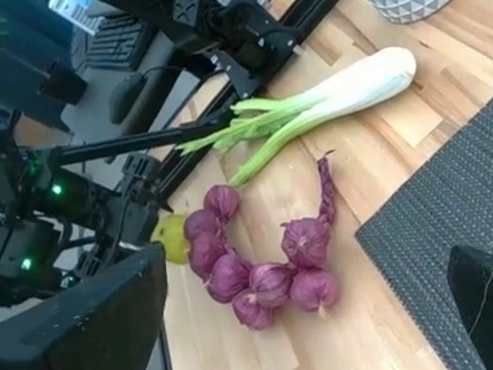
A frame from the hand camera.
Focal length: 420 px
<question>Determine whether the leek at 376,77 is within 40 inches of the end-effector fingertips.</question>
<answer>Yes.</answer>
